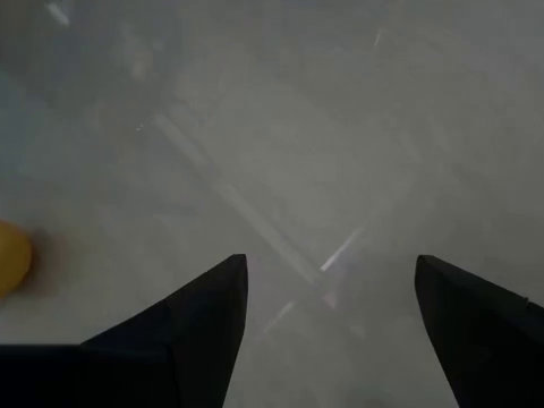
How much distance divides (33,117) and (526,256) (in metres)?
0.34

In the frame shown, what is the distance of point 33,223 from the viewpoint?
0.28 m

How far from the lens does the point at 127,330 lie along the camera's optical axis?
0.213 feet

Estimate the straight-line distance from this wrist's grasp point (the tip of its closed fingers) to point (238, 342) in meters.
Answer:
0.04

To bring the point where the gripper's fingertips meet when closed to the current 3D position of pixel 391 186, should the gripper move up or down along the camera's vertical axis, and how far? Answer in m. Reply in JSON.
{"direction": "up", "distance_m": 0.028}

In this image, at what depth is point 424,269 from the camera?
97 mm

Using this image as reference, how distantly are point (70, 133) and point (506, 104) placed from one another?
10.88 inches

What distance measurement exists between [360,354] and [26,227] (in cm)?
25.7

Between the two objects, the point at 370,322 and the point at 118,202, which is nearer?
the point at 370,322

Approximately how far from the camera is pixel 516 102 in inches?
6.03

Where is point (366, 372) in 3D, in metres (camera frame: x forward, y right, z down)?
(0.167, 0.044, 0.078)

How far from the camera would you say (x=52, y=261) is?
270mm

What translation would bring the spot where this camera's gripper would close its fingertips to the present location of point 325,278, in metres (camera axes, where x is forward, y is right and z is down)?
(0.074, 0.007, 0.018)

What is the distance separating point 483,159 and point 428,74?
0.05 meters

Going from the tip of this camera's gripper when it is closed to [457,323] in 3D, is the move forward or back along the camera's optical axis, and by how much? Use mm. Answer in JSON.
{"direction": "back", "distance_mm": 28}

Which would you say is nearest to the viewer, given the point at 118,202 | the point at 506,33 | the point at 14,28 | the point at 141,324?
the point at 141,324

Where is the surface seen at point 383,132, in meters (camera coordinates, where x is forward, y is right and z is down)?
(0.178, 0.055, -0.035)

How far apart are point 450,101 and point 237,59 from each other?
12.3 cm

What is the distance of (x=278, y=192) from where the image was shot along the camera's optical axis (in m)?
0.20

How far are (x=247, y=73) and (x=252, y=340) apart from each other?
5.90 inches

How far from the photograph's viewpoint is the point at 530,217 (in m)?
0.14

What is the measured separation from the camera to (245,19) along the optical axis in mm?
222

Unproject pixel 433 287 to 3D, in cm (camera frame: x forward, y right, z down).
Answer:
(9.1, 4.1, 2.1)

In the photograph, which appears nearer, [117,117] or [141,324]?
[141,324]

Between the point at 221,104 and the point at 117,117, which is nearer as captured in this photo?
the point at 221,104

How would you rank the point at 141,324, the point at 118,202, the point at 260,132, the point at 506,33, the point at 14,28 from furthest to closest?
the point at 14,28 → the point at 118,202 → the point at 260,132 → the point at 506,33 → the point at 141,324

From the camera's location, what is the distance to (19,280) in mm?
263
